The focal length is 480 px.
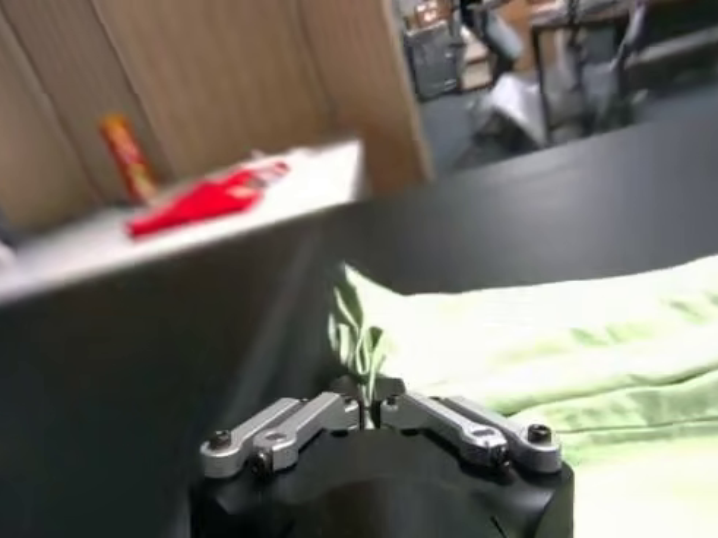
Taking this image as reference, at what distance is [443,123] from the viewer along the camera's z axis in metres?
4.702

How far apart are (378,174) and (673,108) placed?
2711mm

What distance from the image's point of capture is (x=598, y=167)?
49.0 centimetres

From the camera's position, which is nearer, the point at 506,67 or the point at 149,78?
the point at 149,78

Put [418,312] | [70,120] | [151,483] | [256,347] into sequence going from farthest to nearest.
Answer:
[70,120]
[256,347]
[418,312]
[151,483]

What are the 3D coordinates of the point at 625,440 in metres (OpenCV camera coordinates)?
(0.133, 0.086, 0.241)

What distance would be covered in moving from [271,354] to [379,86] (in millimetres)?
825

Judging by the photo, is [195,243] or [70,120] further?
[70,120]

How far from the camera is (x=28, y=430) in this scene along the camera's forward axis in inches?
14.50

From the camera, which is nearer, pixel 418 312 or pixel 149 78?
pixel 418 312

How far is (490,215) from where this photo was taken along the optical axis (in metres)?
0.466

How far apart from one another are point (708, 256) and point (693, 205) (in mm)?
80

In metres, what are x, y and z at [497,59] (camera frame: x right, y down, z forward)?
(1.039, -1.569, 3.614)

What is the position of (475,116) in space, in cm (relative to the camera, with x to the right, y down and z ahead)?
(91.8, -120.1, 380.2)

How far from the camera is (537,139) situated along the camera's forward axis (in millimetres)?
3018

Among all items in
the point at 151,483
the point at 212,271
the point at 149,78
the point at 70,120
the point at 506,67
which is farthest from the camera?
the point at 506,67

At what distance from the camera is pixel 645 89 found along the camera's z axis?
3.524 m

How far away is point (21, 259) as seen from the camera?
98.3 cm

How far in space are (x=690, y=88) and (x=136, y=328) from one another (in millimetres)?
3909

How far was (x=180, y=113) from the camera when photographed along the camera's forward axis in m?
1.305

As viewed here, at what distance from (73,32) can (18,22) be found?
242mm

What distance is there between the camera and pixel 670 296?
282 mm

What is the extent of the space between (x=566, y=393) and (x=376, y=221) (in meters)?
0.323
